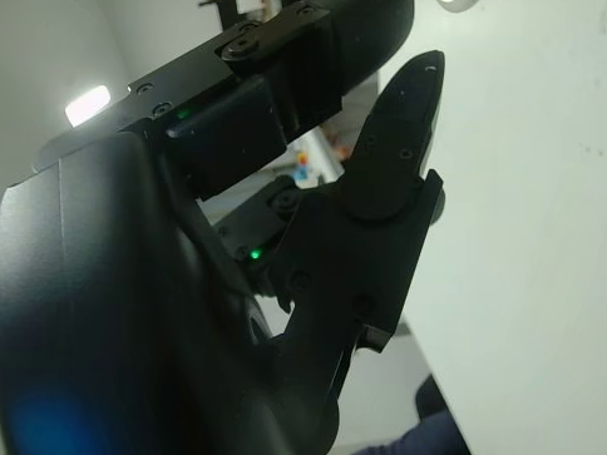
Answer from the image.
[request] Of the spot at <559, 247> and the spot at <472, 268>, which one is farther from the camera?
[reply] The spot at <472, 268>
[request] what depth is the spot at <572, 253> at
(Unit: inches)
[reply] Roughly 11.5 inches
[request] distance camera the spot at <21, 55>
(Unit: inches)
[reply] Roughly 112.8 inches
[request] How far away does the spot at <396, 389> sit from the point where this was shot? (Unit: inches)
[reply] Roughly 94.6 inches
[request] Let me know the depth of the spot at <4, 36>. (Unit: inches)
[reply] Roughly 107.2 inches
